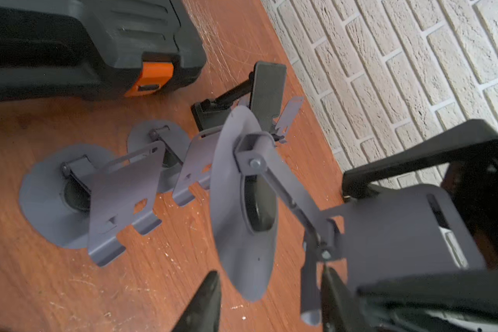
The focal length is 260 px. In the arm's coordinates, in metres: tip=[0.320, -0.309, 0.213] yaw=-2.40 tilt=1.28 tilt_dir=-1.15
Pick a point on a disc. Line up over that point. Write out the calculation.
Disc: pixel (246, 246)
Going straight down, the gripper lands at: (85, 315)
Offset right in the image ≈ 0.003 m
Offset up in the image ≈ 0.014 m
Image right, in the arm's axes = (cos(yaw), sin(yaw)) = (cos(-2.40), sin(-2.40)) = (-0.737, -0.675)
Image up, in the arm's axes = (-sin(yaw), cos(yaw)) = (0.675, -0.737)
Move = offset right × image right + offset up × image up = 0.003 × (-0.737, -0.675) + 0.014 × (0.675, -0.737) = (0.007, -0.012) m
Goal = tip + move = (0.320, -0.309) + (0.007, -0.012) = (0.327, -0.321) m
Distance to move = √(0.007² + (-0.012)²) = 0.014 m
Lined up already (within 0.02 m)? 0.014 < 0.02, so yes
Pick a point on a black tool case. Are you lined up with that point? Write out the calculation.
Black tool case: pixel (45, 4)
Going straight down, the gripper lands at: (85, 315)
Offset right in the image ≈ -0.123 m
Offset up in the image ≈ 0.172 m
Image right, in the arm's axes = (cos(yaw), sin(yaw)) = (cos(-2.40), sin(-2.40)) = (-0.737, -0.675)
Image up, in the arm's axes = (-sin(yaw), cos(yaw)) = (0.675, -0.737)
Move = offset right × image right + offset up × image up = -0.123 × (-0.737, -0.675) + 0.172 × (0.675, -0.737) = (0.207, -0.044) m
Goal = tip + move = (0.320, -0.309) + (0.207, -0.044) = (0.527, -0.353) m
Distance to move = √(0.207² + (-0.044)²) = 0.212 m
Lined up (within 0.02 m)? 0.212 ≥ 0.02, so no
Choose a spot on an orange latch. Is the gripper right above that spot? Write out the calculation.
Orange latch: pixel (156, 74)
Going straight down, the gripper lands at: (85, 315)
Offset right in the image ≈ -0.030 m (measured parallel to the ground, though from here the point appears right of the landing spot)
Offset up in the image ≈ 0.188 m
Image right, in the arm's axes = (cos(yaw), sin(yaw)) = (cos(-2.40), sin(-2.40)) = (-0.737, -0.675)
Image up, in the arm's axes = (-sin(yaw), cos(yaw)) = (0.675, -0.737)
Move = offset right × image right + offset up × image up = -0.030 × (-0.737, -0.675) + 0.188 × (0.675, -0.737) = (0.149, -0.118) m
Goal = tip + move = (0.320, -0.309) + (0.149, -0.118) = (0.469, -0.427) m
Distance to move = √(0.149² + (-0.118)²) = 0.190 m
Lined up (within 0.02 m)? 0.190 ≥ 0.02, so no
